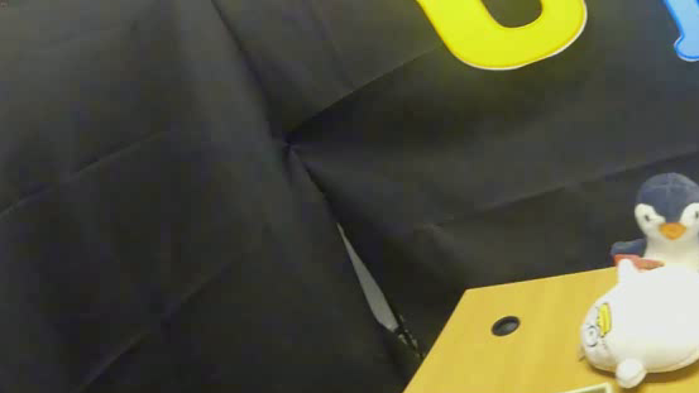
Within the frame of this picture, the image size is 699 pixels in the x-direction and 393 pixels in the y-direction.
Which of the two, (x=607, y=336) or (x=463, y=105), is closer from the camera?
(x=607, y=336)

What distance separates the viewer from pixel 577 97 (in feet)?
2.243

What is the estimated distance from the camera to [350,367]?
0.959 metres

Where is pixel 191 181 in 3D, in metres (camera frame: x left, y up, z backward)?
(0.347, 0.049, -0.873)

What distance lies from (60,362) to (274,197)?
0.644 metres

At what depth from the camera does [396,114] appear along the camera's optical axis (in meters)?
0.921

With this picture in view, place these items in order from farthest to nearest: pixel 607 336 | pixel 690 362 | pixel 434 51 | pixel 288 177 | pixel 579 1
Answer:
pixel 288 177
pixel 434 51
pixel 579 1
pixel 607 336
pixel 690 362

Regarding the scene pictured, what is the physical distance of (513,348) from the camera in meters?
0.603

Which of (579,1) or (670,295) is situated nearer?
(670,295)

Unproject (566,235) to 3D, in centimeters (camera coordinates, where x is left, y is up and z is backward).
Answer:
(-45.6, -8.1, -78.8)

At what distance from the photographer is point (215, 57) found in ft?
3.350

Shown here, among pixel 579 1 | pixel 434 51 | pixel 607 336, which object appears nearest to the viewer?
pixel 607 336

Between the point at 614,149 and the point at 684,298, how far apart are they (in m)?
0.409

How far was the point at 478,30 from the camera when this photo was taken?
2.424 feet

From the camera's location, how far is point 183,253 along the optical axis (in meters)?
0.803

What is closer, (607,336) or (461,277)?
(607,336)

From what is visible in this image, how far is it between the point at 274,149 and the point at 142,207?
39.4 cm

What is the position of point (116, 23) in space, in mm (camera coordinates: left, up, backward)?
(593, 534, -848)

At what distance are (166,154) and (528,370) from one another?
2.798 ft

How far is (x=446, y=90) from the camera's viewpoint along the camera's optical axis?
83.2 cm

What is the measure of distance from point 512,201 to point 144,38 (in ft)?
3.259

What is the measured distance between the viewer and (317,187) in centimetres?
111.3

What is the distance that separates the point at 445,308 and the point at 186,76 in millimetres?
968
